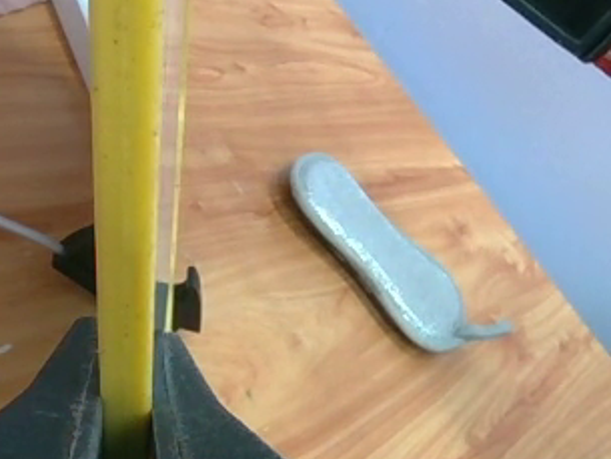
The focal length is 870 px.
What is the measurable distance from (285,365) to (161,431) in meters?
0.357

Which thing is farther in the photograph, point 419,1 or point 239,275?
point 419,1

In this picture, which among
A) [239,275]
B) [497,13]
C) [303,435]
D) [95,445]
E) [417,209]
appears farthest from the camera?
[497,13]

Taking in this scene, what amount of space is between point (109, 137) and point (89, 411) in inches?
1.42

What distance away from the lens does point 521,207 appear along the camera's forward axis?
0.881m

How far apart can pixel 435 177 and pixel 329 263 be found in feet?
0.822

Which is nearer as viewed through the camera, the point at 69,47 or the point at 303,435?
the point at 303,435

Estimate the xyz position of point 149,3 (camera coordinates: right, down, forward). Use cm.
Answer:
(-1.3, -1.9, 7.1)

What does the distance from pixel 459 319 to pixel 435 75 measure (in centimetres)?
38.4

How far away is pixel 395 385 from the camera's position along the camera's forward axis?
515mm

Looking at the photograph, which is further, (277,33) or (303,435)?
(277,33)

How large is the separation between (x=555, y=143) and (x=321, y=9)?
25.0 centimetres

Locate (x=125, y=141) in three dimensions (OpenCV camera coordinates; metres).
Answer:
(-0.017, -0.008, 0.080)

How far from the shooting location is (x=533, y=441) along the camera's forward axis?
59.7cm

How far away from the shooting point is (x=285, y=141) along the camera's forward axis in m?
0.606

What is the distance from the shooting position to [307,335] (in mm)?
479

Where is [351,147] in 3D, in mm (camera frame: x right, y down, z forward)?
(32, -63, 681)

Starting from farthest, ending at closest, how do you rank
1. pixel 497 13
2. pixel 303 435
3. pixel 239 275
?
pixel 497 13, pixel 239 275, pixel 303 435

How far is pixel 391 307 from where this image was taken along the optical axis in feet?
1.788

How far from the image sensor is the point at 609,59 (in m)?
0.273

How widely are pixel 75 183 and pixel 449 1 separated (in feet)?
1.888

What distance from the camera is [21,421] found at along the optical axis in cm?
9.3

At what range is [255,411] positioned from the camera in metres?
0.410
